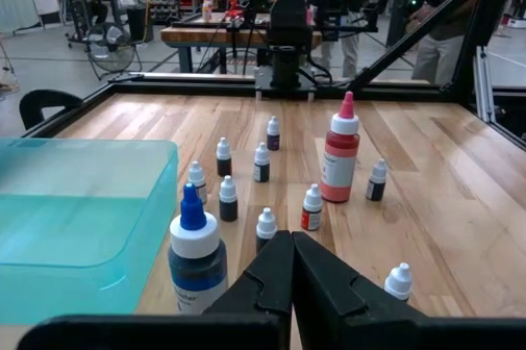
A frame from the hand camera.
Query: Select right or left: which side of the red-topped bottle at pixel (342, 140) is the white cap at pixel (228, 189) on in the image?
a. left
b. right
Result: a.
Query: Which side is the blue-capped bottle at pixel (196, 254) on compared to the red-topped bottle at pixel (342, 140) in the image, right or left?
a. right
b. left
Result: b.
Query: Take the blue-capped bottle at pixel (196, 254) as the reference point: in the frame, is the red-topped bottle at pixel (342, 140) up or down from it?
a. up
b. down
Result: a.
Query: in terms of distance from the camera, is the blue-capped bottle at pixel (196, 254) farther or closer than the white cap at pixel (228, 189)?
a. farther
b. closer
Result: b.
